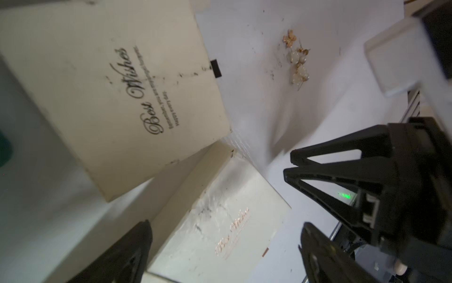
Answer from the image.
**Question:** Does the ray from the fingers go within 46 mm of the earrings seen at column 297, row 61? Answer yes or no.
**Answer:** no

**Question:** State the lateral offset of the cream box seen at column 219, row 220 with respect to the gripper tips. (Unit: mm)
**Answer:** left 4

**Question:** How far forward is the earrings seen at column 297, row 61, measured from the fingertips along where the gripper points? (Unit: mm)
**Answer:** 119

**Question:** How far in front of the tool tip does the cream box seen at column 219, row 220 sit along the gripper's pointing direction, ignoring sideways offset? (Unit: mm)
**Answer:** 15

